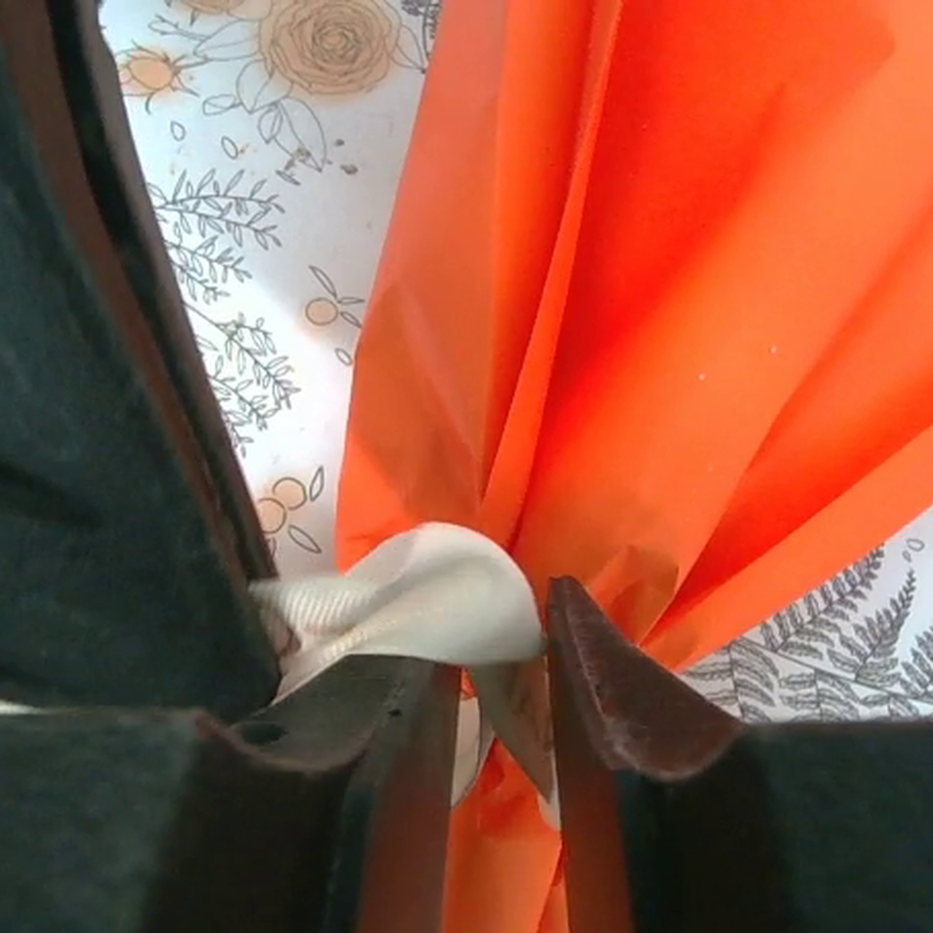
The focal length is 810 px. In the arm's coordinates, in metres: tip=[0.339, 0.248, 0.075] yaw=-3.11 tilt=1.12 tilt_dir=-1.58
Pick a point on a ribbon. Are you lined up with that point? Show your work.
Ribbon: at (407, 595)
Going straight down, the gripper lands at: (503, 592)
Offset right in the picture: about -0.016 m
Offset up in the picture: about -0.005 m
Picture right, in the arm's axes = (cos(yaw), sin(yaw)) = (cos(-3.11), sin(-3.11)) = (-1.000, -0.032)
Picture up, in the arm's axes = (-sin(yaw), cos(yaw)) = (0.032, -1.000)
Move = offset right * picture right + offset up * picture up = -0.016 * (-1.000, -0.032) + (-0.005) * (0.032, -1.000) = (0.016, 0.006) m
Goal = tip + move = (0.339, 0.248) + (0.016, 0.006) = (0.355, 0.254) m
Length of the move = sqrt(0.016^2 + 0.006^2) = 0.017 m
Lined up (within 0.02 m)? 0.017 < 0.02, so yes
